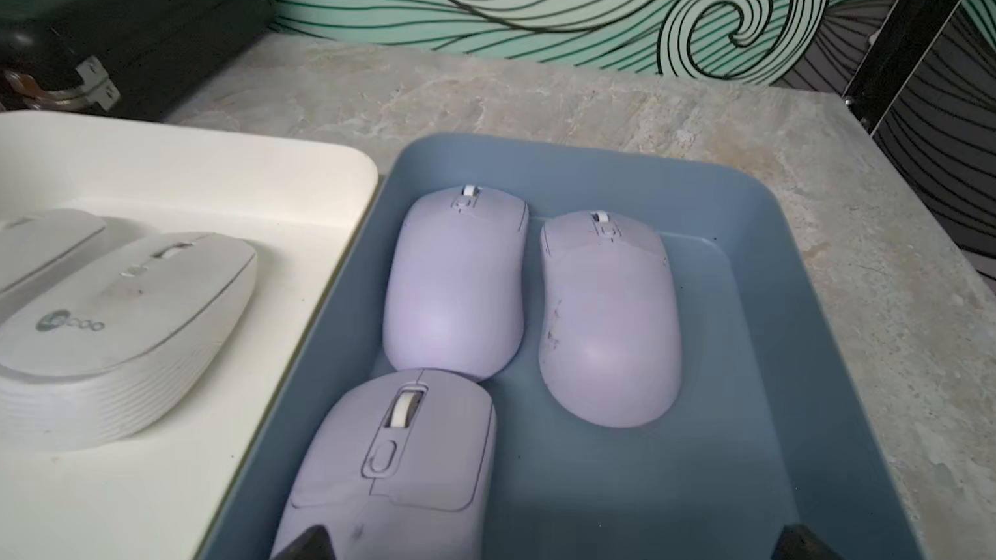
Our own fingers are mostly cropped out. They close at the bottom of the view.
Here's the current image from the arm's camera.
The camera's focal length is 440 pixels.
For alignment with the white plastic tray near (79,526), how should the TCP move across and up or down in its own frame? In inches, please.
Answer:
The gripper should go 5.8 inches left and 1.3 inches down.
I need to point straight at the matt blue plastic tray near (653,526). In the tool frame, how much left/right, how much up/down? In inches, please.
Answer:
You'd move 1.6 inches right and 2.0 inches down.
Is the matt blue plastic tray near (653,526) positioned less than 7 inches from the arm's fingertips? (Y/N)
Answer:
Y
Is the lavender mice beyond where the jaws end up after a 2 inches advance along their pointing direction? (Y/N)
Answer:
Y
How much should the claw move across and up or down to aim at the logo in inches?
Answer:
Go 6.2 inches left and 0.7 inches up.
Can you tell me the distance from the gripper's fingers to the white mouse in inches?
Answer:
6.1 inches.
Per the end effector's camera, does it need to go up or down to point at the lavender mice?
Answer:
Up, toward the lavender mice.
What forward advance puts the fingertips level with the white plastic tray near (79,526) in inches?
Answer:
1.2 inches in the pointing direction.
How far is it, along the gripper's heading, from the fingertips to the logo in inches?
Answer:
2.5 inches ahead.
